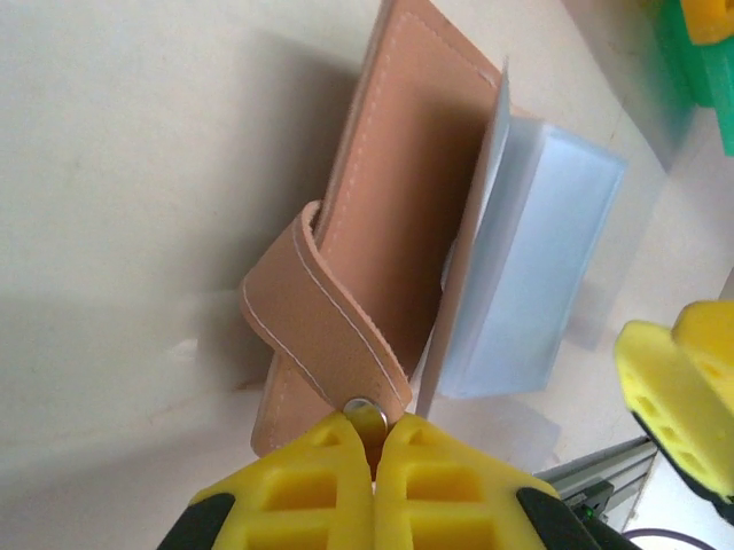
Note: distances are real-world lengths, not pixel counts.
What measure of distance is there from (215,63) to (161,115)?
0.048ft

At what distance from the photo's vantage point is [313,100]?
10.4 centimetres

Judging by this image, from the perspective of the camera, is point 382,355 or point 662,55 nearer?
point 382,355

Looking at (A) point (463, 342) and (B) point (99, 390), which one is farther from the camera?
(A) point (463, 342)

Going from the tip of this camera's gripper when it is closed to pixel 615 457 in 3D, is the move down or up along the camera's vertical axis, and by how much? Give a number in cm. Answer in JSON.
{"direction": "down", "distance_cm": 14.4}

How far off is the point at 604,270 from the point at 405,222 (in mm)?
196

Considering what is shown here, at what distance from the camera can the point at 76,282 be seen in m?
0.084

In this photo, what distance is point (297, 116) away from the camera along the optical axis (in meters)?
0.102

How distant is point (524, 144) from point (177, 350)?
11.5 cm

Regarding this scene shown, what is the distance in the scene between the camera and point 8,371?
8.2 cm

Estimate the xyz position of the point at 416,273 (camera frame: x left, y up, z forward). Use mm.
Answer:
(-13, 0, 118)

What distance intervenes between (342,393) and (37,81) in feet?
0.242

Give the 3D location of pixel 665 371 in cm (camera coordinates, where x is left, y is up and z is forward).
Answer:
(-10.8, -3.5, 16.2)

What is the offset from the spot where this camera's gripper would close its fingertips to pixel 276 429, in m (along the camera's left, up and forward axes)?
(0.022, 0.000, 0.008)

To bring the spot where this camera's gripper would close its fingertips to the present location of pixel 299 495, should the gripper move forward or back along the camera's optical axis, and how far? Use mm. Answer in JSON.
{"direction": "back", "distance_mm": 22}

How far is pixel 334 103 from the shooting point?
10.7 centimetres

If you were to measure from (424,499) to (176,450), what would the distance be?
0.225 feet

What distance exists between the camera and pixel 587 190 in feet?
0.519

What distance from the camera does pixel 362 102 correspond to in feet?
0.295

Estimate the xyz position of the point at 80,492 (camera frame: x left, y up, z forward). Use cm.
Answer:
(6.3, -4.8, 9.8)

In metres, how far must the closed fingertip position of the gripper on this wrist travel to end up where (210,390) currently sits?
0.044

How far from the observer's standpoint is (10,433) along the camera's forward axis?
0.279 feet

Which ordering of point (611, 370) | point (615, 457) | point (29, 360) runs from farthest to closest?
1. point (615, 457)
2. point (611, 370)
3. point (29, 360)

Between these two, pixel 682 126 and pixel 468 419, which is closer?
pixel 468 419

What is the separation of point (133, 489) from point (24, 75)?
90mm

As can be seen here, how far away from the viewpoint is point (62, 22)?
7.1 cm

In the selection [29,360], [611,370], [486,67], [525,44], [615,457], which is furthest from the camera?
[615,457]
